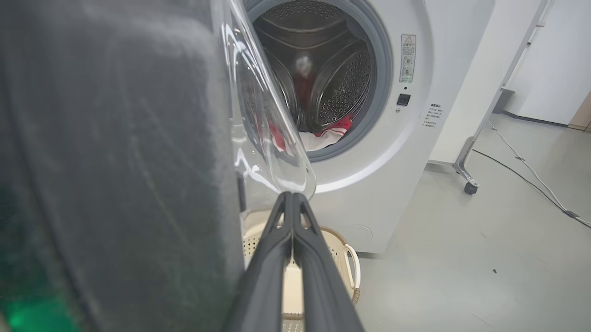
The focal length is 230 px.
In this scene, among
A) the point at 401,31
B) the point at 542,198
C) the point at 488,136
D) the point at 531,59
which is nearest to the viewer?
the point at 401,31

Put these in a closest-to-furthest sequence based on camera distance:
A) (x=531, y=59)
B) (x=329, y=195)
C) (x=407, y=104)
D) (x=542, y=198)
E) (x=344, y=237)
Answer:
(x=407, y=104) → (x=329, y=195) → (x=344, y=237) → (x=542, y=198) → (x=531, y=59)

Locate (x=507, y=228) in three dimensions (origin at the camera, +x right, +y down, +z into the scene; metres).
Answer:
(0.846, 0.196, 0.865)

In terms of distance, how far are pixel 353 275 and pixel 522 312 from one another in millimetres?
502

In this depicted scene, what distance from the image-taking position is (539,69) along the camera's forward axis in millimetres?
2185

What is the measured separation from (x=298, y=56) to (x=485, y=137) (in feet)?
6.416

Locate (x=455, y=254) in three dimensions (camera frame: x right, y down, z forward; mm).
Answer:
(522, 249, 723)

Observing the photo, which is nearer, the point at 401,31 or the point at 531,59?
the point at 401,31

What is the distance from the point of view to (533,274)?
2.225 ft

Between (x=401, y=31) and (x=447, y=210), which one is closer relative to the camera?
(x=401, y=31)

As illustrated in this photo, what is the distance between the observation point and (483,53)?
84.7cm

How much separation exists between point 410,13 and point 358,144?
0.239m

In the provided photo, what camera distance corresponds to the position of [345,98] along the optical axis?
760mm

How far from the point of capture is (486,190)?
1098 mm

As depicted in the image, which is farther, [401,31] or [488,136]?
[488,136]

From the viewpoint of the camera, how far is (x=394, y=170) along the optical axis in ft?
1.615

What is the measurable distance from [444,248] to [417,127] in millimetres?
517

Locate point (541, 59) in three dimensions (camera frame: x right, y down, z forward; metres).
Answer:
(2.568, -1.253, 2.166)

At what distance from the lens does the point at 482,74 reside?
894 mm

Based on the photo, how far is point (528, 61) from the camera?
7.495 feet

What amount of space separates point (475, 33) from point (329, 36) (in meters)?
0.392

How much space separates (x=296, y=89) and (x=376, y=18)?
15.84 inches

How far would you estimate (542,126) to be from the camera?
2507 millimetres
